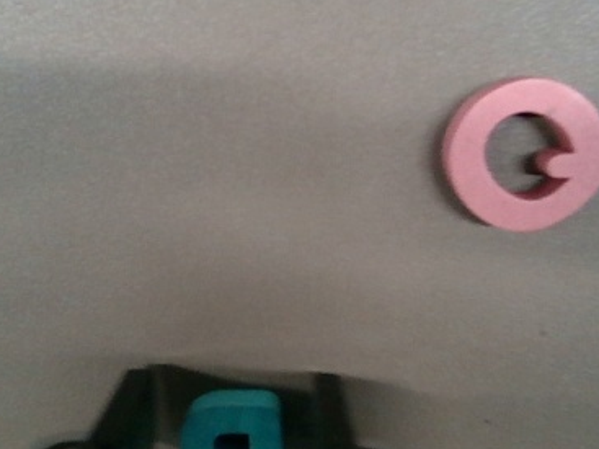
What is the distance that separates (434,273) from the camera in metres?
0.148

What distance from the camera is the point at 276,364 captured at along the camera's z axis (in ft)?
0.510

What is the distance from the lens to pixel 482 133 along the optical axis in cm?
13.3

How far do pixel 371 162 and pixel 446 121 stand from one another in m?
0.019

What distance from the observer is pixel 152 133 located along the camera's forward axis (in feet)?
0.470

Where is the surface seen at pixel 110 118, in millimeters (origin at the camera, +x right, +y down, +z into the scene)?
(-44, -25, 143)

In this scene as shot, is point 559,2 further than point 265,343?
No

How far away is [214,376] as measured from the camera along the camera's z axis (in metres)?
0.157

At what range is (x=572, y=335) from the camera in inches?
5.90

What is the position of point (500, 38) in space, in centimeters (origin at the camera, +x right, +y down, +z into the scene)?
(4.3, -4.0, 13.5)

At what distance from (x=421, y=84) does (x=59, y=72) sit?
82mm

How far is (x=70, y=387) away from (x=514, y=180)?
11.9cm

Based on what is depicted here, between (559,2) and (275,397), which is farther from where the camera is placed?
(275,397)

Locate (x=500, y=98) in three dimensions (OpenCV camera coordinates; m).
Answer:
(0.041, -0.026, 0.131)

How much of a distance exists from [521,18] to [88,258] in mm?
112

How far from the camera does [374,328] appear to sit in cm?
15.2

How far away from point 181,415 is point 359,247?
0.062 metres

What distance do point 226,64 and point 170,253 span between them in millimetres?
46

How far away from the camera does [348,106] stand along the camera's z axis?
0.140 metres

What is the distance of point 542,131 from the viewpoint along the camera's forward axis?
0.139 metres
